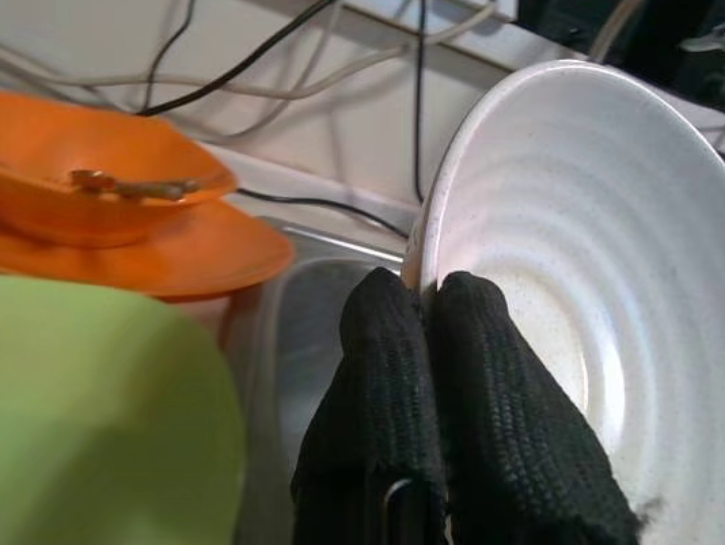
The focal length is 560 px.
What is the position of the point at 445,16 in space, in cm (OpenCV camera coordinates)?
(7.5, -23.0, 48.3)

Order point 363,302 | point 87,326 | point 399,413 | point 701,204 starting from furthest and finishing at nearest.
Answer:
point 87,326, point 701,204, point 363,302, point 399,413

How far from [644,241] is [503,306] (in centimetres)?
13.8

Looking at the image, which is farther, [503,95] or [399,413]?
[503,95]

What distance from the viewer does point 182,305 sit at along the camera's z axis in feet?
1.059

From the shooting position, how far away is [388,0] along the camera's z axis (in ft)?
1.569

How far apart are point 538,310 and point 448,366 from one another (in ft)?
0.395

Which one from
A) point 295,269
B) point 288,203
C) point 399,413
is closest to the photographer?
point 399,413

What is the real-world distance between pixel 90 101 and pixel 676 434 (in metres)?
0.513

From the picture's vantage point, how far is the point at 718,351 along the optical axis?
189 mm

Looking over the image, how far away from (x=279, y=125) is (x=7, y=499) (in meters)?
0.429

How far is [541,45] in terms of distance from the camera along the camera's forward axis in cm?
51.3

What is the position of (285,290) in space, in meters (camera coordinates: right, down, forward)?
(-0.057, 0.013, 0.408)

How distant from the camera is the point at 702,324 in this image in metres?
0.192

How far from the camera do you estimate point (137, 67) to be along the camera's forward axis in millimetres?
495

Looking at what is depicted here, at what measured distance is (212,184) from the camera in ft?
1.247

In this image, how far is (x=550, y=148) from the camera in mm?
170

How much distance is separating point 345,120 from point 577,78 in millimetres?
419

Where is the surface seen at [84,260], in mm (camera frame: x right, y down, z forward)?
(-165, -7, 327)

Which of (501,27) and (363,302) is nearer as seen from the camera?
(363,302)

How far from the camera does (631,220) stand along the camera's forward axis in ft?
0.625

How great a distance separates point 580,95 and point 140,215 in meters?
0.255

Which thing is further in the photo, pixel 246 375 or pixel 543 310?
pixel 246 375
